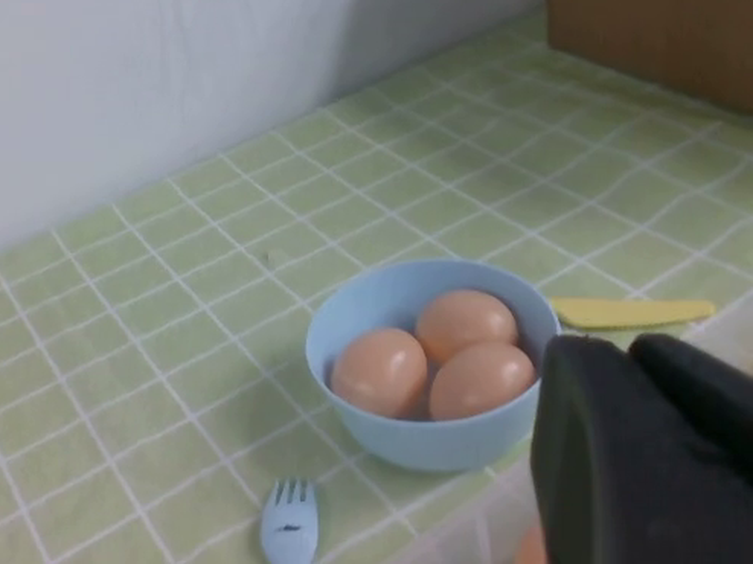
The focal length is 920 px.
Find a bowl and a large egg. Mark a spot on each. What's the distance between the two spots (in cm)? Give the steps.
Bowl: at (381, 298), depth ≈ 50.6 cm
Large egg: at (464, 319), depth ≈ 47.1 cm
Offset in the image plane ≈ 3.8 cm
Depth offset = 50.6 - 47.1 = 3.5 cm
Straight-line distance = √(offset in the image plane² + depth offset²) = √(3.8² + 3.5²) = 5.2 cm
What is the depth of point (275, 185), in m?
0.717
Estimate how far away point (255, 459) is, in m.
0.479
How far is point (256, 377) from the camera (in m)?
0.532
